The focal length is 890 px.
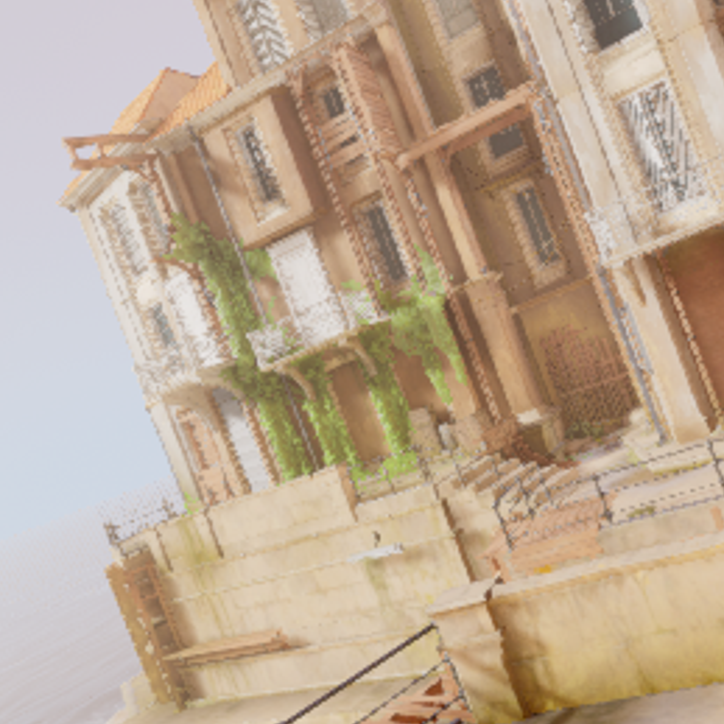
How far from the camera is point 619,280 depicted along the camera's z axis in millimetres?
21164

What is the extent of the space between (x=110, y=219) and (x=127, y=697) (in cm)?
1818

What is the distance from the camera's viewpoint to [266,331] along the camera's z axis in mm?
27520

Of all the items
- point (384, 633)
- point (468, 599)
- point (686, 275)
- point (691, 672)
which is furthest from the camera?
point (384, 633)

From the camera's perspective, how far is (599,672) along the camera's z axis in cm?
766

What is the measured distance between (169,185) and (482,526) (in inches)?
639

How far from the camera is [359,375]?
2851 centimetres

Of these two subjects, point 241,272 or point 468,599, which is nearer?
point 468,599

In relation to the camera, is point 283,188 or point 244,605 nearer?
point 244,605

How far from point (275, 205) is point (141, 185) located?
607cm

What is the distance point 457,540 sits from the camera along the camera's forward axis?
69.9 feet

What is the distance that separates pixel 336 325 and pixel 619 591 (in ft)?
64.0

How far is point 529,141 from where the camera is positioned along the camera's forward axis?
89.4 ft

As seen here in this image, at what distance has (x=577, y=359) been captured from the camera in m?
27.1

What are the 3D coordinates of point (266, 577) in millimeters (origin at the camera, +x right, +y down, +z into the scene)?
(-2703, 6094, 24651)

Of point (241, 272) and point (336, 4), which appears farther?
point (241, 272)

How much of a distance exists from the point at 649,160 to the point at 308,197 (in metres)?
10.7

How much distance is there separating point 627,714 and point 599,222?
14.3 m

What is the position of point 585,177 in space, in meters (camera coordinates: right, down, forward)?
(5.16, -4.22, 21.46)

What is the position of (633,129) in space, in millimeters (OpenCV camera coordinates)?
(6090, -5172, 21009)

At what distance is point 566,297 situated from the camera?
27.0m

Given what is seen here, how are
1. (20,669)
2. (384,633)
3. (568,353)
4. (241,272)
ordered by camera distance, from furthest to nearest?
1. (20,669)
2. (241,272)
3. (568,353)
4. (384,633)

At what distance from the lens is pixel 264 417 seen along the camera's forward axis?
29.5 meters
